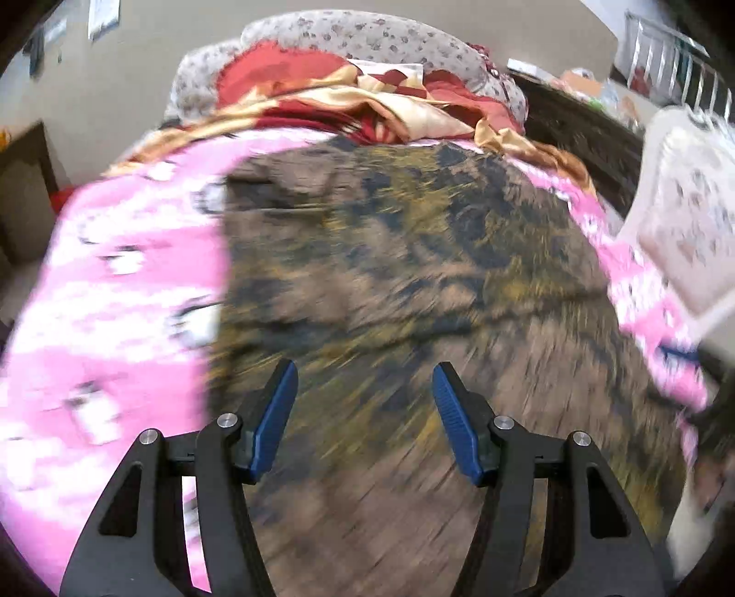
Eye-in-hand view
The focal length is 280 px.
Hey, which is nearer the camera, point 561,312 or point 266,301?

point 266,301

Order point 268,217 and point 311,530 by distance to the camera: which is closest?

point 311,530

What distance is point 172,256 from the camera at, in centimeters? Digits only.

20.5

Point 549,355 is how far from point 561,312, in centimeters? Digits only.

5.9

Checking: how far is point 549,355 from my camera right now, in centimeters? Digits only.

19.4

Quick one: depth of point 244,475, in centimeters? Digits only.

6.0

